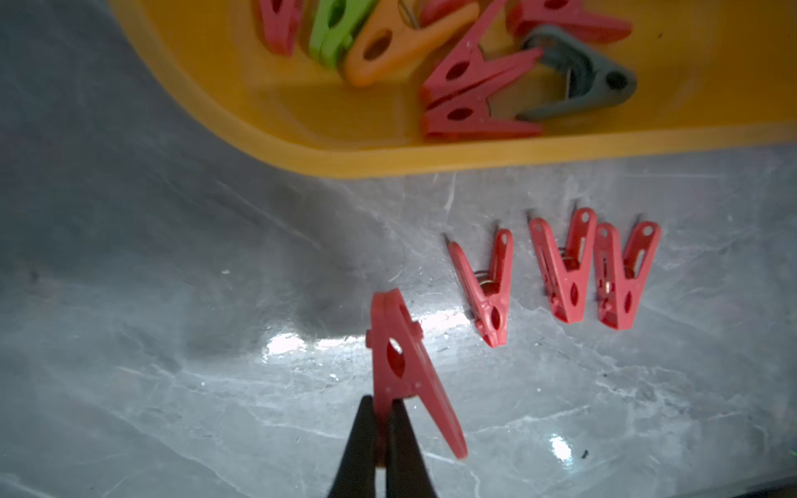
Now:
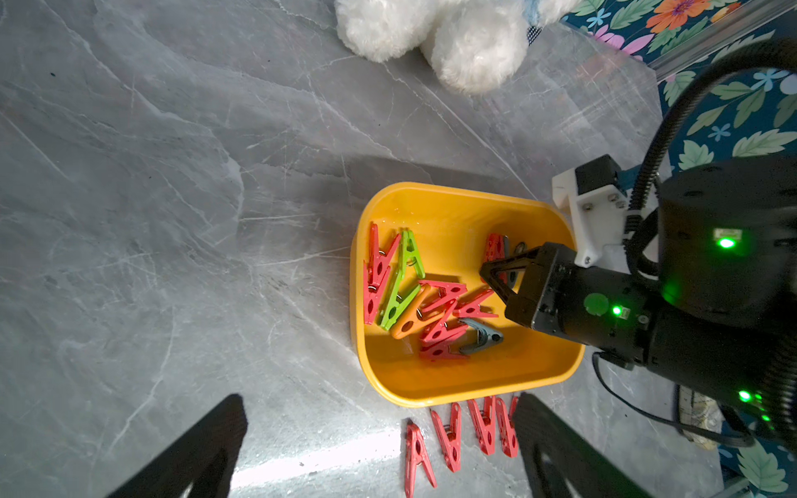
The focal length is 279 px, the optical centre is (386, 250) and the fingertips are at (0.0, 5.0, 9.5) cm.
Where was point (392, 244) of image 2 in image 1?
out of view
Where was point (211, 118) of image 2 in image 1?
out of view
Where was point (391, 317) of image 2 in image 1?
[336, 24]
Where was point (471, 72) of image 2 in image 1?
out of view
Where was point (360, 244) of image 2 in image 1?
out of view
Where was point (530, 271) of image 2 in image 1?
out of view
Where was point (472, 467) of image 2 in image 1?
[532, 341]
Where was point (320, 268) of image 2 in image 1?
out of view
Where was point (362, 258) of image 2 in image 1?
out of view
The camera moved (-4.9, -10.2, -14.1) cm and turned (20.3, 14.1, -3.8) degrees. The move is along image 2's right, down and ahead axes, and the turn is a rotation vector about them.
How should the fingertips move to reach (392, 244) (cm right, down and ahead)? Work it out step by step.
Same point in image 1: out of view, so can't triangulate
Depth by eye: about 27.9 cm
Right of the camera = (x - centre x) * depth / focal length = (392 - 386) * 27.9 / 279 = 0.6 cm
Down from the camera = (y - centre y) * depth / focal length = (244 - 250) * 27.9 / 279 = -0.6 cm
Offset = (right, down, depth) - fingertips = (0.6, -0.6, 27.9) - (0.0, 5.0, 9.5) = (0.6, -5.6, 18.4) cm
If I closed now, would that point be between the fingertips? no
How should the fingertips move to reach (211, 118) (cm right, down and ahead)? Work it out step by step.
Same point in image 1: out of view, so can't triangulate
Depth by eye: about 24.3 cm
Right of the camera: about -15.2 cm
Down from the camera: about -10.8 cm
Offset = (right, down, depth) - fingertips = (-15.2, -10.8, 24.3) - (0.0, 5.0, 9.5) = (-15.2, -15.8, 14.8) cm
If I closed now, would that point be between the fingertips? no
